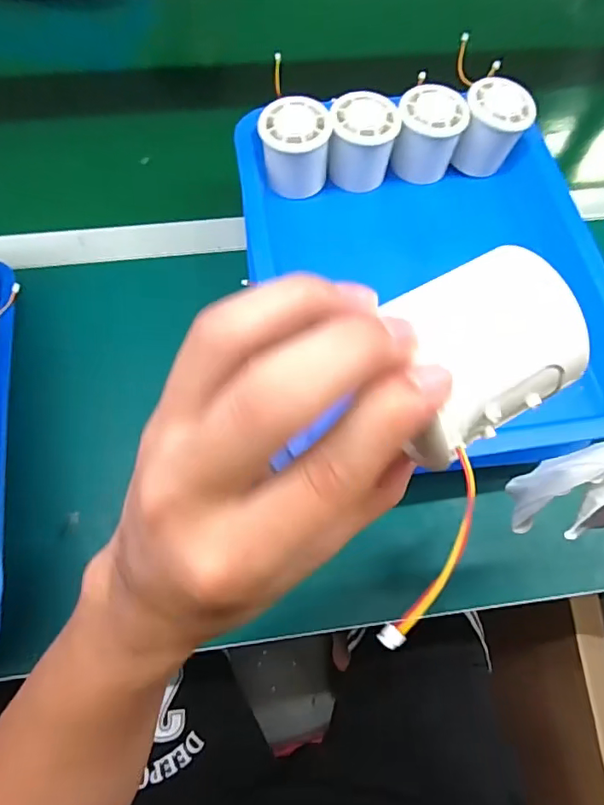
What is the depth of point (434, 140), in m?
0.416
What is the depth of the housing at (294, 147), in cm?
42.2
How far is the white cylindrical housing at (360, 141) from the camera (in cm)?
43.4
